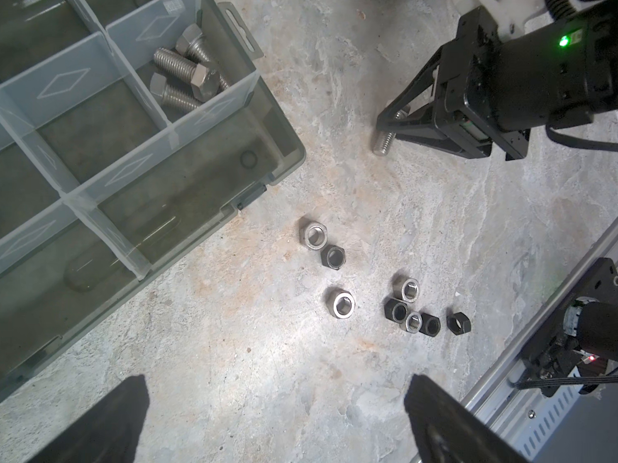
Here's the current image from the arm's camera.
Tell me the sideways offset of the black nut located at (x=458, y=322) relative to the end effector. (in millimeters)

Right by 204 millimeters

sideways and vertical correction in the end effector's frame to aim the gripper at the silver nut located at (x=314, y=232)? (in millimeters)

Right by 38 millimeters, down by 36 millimeters

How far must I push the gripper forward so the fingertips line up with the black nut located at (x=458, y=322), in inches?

~6.7 inches

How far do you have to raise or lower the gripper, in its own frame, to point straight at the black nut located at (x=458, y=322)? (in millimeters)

Down by 137 millimeters

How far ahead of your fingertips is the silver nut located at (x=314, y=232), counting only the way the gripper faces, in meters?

~0.178 meters

